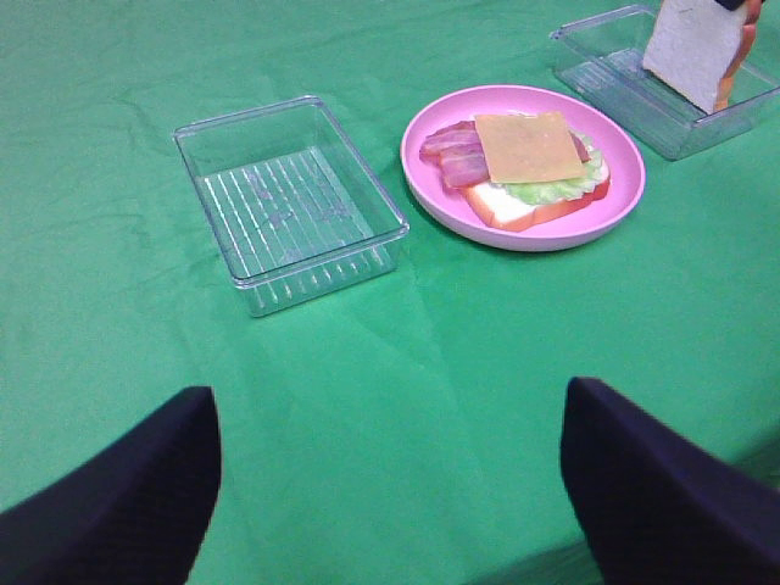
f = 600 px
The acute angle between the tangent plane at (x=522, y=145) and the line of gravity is 87 deg.
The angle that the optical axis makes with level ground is 51 deg.
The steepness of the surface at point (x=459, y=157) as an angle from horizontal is 14 deg.
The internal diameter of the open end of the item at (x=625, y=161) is 8 inches.
